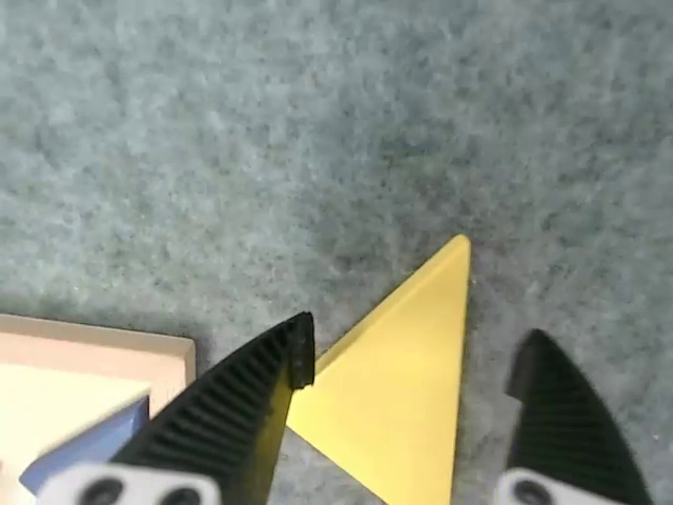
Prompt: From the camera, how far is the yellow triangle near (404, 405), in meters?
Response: 0.133

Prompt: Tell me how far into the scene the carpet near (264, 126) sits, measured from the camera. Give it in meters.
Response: 0.111

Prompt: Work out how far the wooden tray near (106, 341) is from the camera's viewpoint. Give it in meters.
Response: 0.122

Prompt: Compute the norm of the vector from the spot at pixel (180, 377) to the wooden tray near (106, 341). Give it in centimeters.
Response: 2.1

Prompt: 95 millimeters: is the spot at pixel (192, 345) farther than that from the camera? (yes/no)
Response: Yes

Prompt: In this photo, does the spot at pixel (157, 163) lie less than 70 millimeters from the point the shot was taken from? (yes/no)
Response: No

